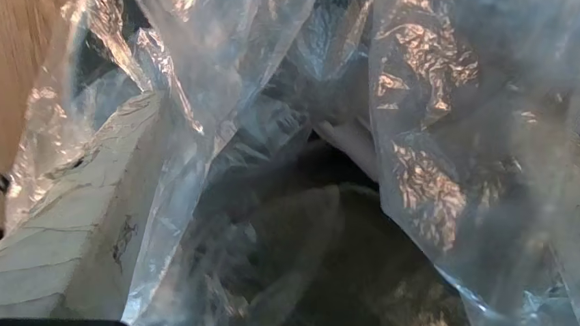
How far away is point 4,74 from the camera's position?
2.280 ft

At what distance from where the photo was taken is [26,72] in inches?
26.26

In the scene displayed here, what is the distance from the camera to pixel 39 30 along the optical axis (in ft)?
2.020

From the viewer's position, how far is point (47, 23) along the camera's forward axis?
1.968ft

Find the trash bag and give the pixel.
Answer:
(425, 96)
